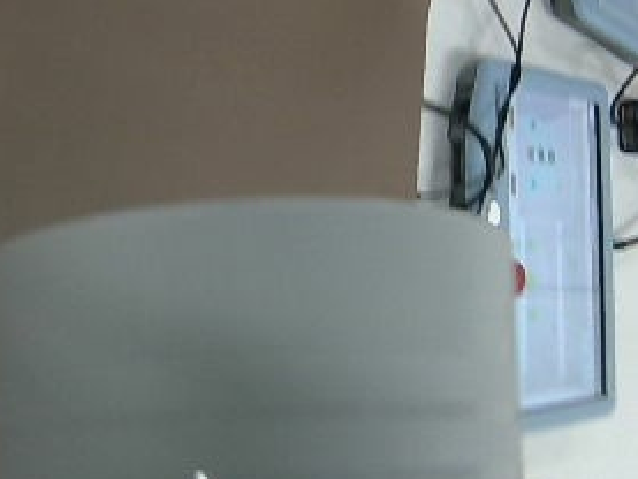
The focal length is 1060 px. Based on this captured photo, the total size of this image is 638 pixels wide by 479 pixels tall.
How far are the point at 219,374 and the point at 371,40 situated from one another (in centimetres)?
49.5

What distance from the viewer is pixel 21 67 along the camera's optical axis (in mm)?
413

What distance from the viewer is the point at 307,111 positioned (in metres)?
0.555

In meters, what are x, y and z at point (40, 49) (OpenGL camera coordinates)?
(-0.113, 0.077, -0.420)

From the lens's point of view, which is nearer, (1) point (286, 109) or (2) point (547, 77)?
(1) point (286, 109)

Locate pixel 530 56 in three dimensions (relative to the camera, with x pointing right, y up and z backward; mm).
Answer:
(183, 160, -952)

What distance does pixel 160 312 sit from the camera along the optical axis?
12.2cm

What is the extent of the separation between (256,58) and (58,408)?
415mm

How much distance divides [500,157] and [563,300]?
151 mm

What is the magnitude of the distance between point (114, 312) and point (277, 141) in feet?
1.370

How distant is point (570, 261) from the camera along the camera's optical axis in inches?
37.14

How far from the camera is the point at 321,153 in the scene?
0.564m

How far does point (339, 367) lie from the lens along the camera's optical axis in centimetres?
12.3

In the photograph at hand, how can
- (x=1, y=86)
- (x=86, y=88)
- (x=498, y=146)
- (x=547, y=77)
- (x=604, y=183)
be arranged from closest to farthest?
(x=1, y=86) → (x=86, y=88) → (x=498, y=146) → (x=547, y=77) → (x=604, y=183)

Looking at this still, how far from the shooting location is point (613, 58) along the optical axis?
1.068 m

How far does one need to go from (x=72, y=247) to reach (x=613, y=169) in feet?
3.273

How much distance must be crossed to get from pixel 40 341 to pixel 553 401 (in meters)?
0.833

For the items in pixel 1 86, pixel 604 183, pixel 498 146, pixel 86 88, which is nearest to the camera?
pixel 1 86

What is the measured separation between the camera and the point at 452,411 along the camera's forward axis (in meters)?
0.131

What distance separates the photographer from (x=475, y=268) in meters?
0.137

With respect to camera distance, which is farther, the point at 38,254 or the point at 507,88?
the point at 507,88

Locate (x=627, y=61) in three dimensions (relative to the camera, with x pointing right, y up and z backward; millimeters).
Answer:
(298, 176, -1081)

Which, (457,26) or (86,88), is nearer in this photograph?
(86,88)
